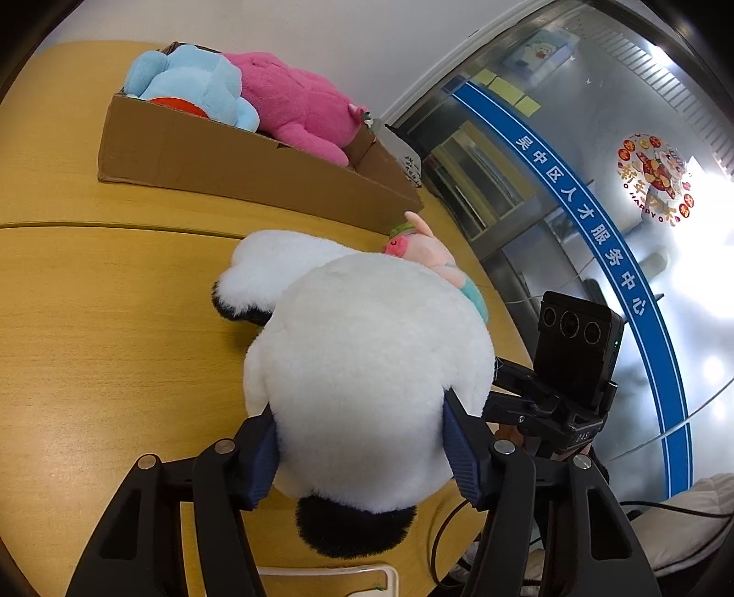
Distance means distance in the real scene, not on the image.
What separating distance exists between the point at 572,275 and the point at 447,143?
25.91 inches

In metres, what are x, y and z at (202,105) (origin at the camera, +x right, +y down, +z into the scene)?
(-0.144, -0.189, 0.168)

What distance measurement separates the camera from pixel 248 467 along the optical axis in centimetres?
6.7

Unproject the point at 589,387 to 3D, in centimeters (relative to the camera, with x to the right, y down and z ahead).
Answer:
(16.5, 5.2, 15.3)

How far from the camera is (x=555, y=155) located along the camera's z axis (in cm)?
62.1

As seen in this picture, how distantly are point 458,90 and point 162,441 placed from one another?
1.296 meters

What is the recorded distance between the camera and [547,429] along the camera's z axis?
0.126 m

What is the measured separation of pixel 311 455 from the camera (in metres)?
0.092

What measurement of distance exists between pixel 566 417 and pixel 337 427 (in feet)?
0.457

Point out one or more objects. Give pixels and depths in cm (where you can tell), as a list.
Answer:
- table (92,294)
- panda plush (367,377): 9.4 cm
- cardboard box (239,170): 23.4 cm

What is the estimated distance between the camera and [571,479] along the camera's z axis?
0.051 meters

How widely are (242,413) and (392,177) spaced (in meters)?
0.438

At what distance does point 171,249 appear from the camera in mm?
190

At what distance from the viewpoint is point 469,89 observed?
0.782 metres

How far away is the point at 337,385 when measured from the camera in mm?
93

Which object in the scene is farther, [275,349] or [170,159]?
[170,159]

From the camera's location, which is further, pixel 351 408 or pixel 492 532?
pixel 351 408

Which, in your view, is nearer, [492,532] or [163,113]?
[492,532]
